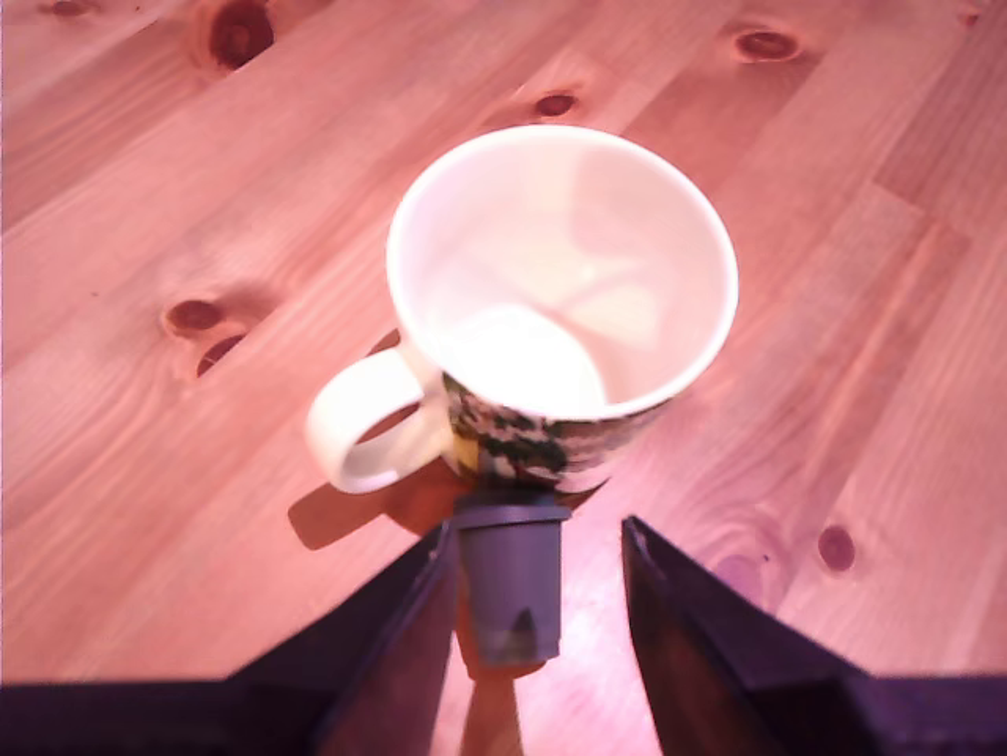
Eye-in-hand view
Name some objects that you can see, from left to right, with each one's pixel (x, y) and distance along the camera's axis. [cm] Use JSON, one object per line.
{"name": "dark gray plastic cup", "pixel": [510, 539], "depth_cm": 18.2}
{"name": "white mug", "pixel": [553, 289], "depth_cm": 23.3}

